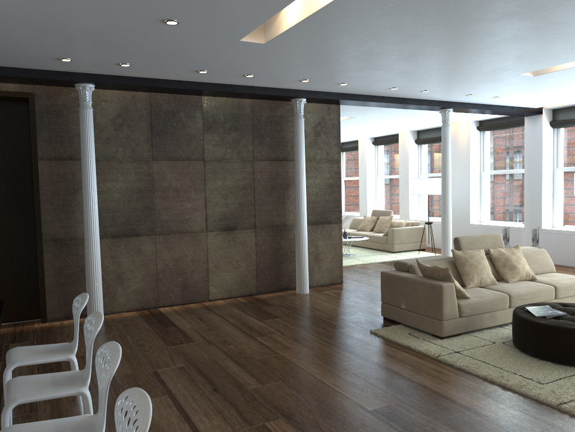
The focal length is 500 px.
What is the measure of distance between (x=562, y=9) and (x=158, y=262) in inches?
211

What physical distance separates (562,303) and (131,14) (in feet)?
16.0

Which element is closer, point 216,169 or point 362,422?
point 362,422

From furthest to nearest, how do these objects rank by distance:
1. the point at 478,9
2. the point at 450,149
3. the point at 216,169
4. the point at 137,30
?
the point at 450,149
the point at 216,169
the point at 137,30
the point at 478,9

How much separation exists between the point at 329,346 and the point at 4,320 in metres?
4.08

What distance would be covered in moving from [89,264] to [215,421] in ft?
11.0

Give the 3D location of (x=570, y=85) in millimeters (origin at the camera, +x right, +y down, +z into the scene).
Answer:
(4168, -1916, 7341)

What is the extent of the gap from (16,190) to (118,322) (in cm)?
206

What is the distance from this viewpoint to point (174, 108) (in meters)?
6.77

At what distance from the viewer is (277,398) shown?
12.5ft

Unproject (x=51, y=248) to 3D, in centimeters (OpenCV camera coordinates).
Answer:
(-291, 40, 615)

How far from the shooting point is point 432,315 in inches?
204

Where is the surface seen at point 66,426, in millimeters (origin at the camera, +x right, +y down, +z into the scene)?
(-1113, 1057, 2509)

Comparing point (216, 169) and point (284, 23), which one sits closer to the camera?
point (284, 23)

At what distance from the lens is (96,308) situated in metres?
6.12

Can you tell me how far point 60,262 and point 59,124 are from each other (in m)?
1.71

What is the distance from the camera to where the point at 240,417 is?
11.5ft

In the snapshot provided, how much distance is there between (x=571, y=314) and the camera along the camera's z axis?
4718mm

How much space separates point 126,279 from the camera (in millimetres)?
6573

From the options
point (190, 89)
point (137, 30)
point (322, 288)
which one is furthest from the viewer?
point (322, 288)

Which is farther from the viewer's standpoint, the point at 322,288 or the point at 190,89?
the point at 322,288

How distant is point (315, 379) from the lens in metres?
4.15

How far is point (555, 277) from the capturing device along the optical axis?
6313 mm
